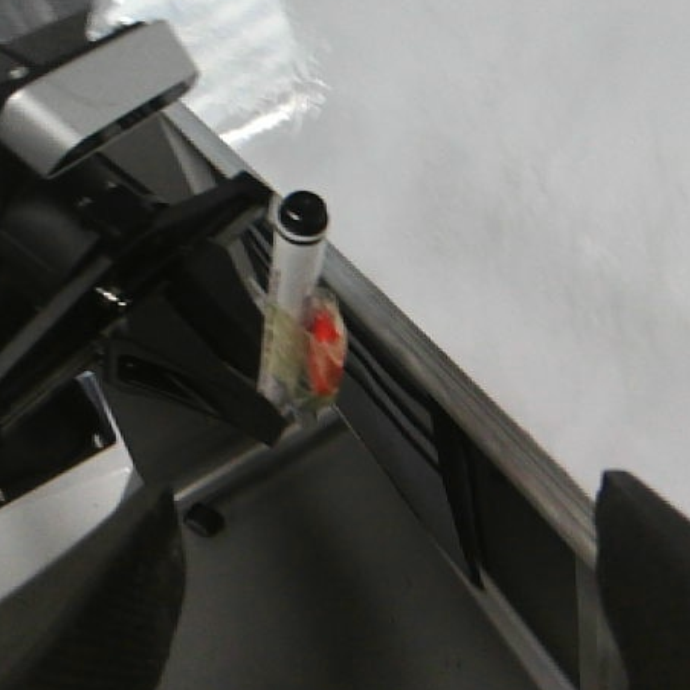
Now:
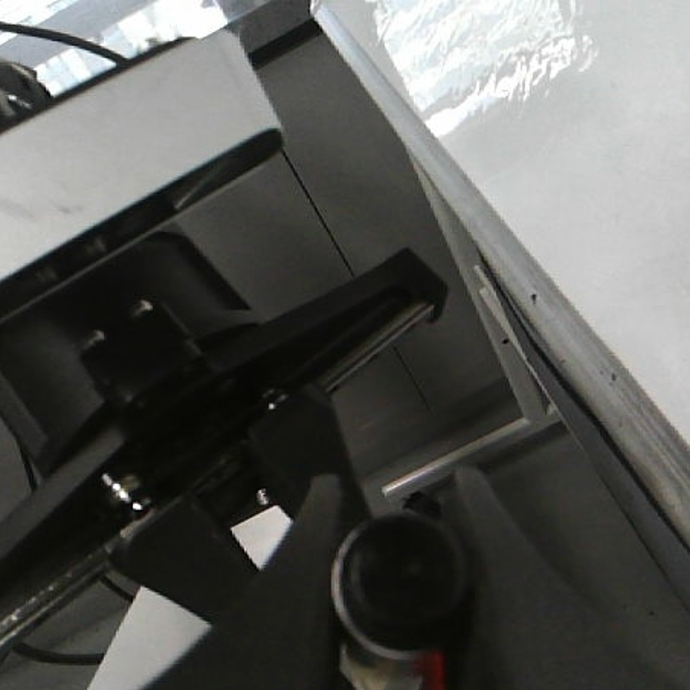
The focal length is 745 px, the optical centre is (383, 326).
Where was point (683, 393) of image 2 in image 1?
[414, 297]
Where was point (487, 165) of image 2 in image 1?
[273, 166]
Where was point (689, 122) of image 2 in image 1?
[408, 130]
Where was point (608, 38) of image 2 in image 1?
[355, 75]
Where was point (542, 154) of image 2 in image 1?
[315, 155]
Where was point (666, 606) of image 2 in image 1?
on the gripper
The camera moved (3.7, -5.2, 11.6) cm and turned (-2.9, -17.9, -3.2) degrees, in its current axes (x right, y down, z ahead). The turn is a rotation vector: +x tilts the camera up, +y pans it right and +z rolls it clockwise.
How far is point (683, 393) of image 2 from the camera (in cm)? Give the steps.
Same point in image 1: (414, 297)
Lens distortion: small
With the camera's turn undone = (414, 297) rotated by (2.9, 17.9, 3.2) degrees = (662, 264)
Shift in y = 264 − 393 = -129 px
Pixels from centre = 264 − 326 = -62 px
Depth = (focal length × move down − pixels from centre × move ahead) ÷ shift = (745 × (-5.2) − (-62) × 11.6) ÷ (-129) = (-3874 − (-719.2)) ÷ (-129) = -3154.8 ÷ (-129) = 24.5 cm
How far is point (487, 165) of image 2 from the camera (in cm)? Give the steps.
Same point in image 1: (273, 166)
Lens distortion: small
With the camera's turn undone = (273, 166) rotated by (2.9, 17.9, 3.2) degrees = (518, 126)
Shift in y = 126 − 165 = -39 px
Pixels from centre = 126 − 326 = -200 px
Depth = (focal length × move down − pixels from centre × move ahead) ÷ shift = (745 × (-5.2) − (-200) × 11.6) ÷ (-39) = (-3874 − (-2320)) ÷ (-39) = -1554 ÷ (-39) = 39.8 cm
